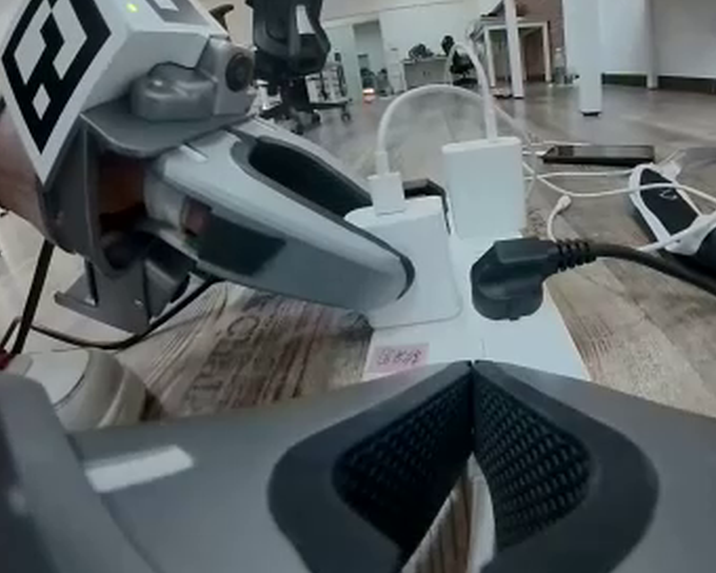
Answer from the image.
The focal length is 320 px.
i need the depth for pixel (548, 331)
123 millimeters

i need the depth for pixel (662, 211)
169 millimeters

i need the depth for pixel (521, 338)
128 millimeters

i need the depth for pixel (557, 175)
323 millimeters

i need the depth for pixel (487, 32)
2592 millimeters

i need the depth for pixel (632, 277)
155 millimeters

